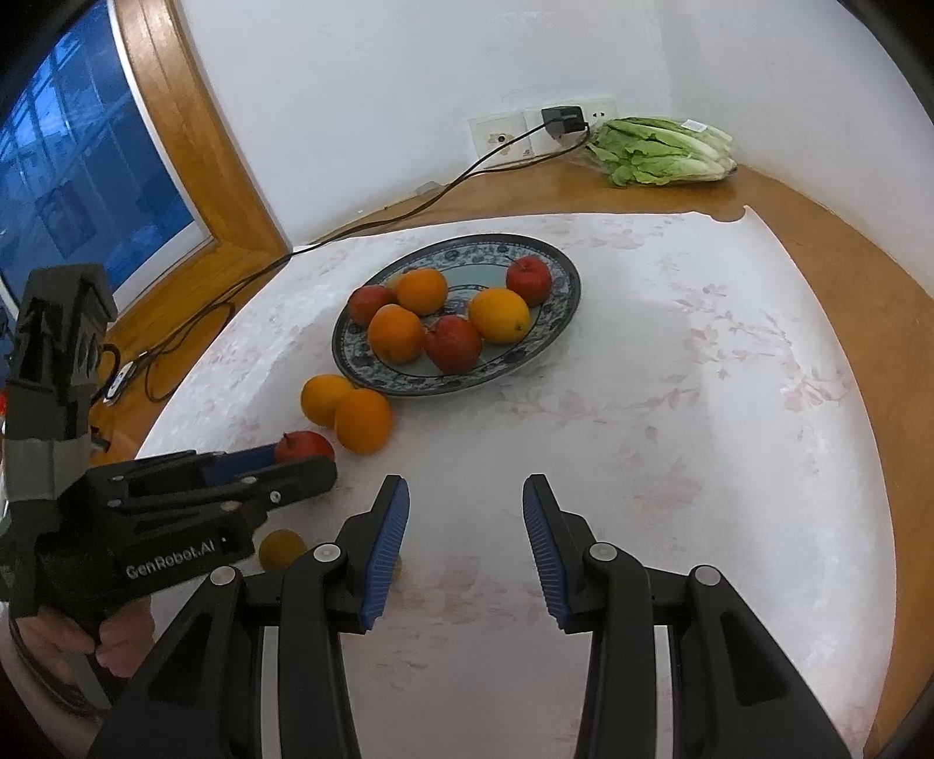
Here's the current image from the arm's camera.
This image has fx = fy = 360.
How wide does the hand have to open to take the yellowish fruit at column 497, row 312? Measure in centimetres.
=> 3.1 cm
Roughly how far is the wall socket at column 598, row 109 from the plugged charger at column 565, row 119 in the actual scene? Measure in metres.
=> 0.132 m
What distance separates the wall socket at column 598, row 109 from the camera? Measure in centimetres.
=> 44.0 cm
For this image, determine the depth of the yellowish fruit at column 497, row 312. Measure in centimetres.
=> 19.4 cm
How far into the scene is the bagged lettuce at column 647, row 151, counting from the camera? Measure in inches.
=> 13.0 in
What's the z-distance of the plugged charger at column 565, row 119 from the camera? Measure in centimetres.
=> 39.2 cm
